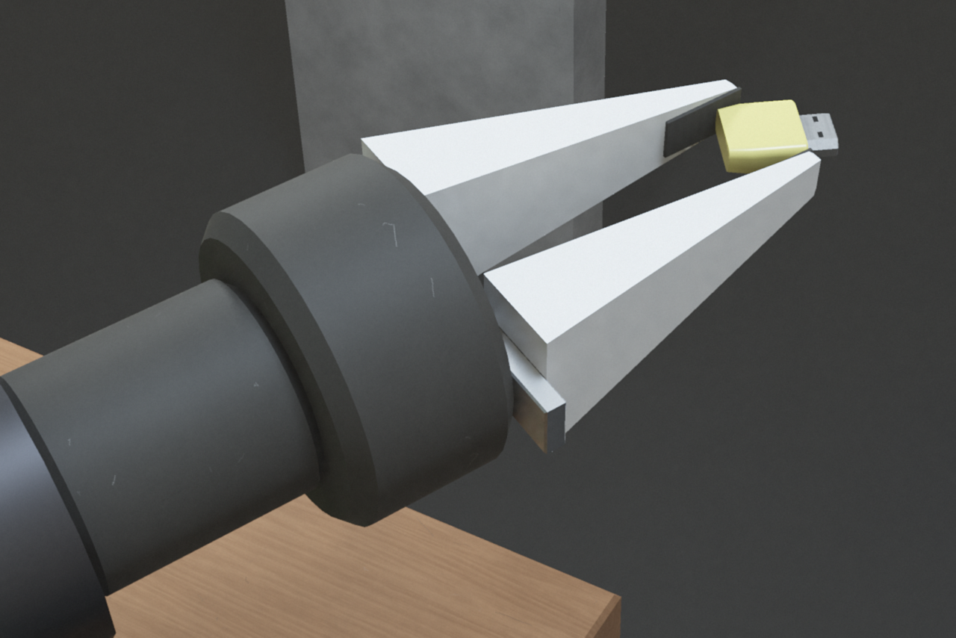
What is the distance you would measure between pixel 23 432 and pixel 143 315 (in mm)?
47

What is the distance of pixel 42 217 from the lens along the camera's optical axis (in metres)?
1.924

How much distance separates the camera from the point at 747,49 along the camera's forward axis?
7.046 ft

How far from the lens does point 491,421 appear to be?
0.395 m

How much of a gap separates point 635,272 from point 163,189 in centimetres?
160.6

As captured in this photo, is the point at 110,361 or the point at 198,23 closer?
the point at 110,361

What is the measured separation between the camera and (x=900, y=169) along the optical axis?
76.44 inches

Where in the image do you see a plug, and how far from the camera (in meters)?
[771, 134], 0.455 meters

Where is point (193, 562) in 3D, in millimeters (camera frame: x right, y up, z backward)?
(-106, -91, -644)

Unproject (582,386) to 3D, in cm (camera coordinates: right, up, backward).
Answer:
(2.5, -1.6, -41.3)

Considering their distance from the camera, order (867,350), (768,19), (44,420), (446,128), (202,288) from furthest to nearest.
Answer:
(768,19) > (867,350) > (446,128) > (202,288) > (44,420)

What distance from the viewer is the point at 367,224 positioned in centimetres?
38.4

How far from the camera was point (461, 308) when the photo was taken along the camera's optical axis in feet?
1.254

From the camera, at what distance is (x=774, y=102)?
0.463 metres

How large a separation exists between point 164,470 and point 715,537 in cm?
119.7

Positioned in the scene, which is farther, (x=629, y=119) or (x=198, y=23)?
(x=198, y=23)

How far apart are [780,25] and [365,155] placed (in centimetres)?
183.0

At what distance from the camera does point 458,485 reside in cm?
158.4
